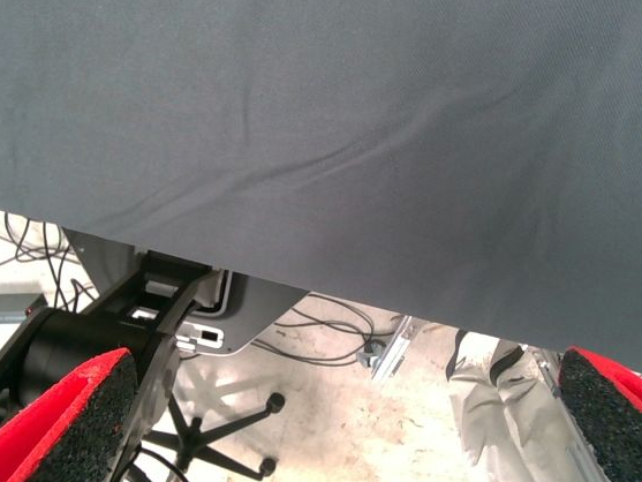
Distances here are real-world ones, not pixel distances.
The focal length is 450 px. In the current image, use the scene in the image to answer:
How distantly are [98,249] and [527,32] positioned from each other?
3.007 feet

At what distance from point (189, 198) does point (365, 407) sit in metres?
1.426

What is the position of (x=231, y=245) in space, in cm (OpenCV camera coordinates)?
(-5.1, 0.2, 25.0)

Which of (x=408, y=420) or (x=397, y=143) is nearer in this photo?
(x=397, y=143)

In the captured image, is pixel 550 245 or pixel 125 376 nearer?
pixel 125 376

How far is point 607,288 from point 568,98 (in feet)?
0.373

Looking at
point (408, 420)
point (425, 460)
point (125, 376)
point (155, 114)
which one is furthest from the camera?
point (425, 460)

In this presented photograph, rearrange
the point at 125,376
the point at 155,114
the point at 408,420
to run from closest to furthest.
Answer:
the point at 125,376 → the point at 155,114 → the point at 408,420

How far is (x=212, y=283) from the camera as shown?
86.1cm

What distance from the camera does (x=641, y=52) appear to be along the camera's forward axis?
0.196 metres

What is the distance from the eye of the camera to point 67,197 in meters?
0.238

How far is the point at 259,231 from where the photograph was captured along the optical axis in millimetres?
246

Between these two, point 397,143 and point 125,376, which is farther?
point 397,143

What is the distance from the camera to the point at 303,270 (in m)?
0.258

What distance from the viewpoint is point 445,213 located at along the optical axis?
23.5cm

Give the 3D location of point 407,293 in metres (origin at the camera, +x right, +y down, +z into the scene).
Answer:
(0.050, 0.031, 0.260)

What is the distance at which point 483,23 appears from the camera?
0.634ft

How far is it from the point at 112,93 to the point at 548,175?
21.6cm

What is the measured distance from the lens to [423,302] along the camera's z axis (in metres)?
0.263

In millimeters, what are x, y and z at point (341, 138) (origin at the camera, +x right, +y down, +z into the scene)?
(10, -50, 219)

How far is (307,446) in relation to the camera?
161.9 centimetres

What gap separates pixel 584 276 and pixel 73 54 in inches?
11.25

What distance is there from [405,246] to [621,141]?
11.3 centimetres
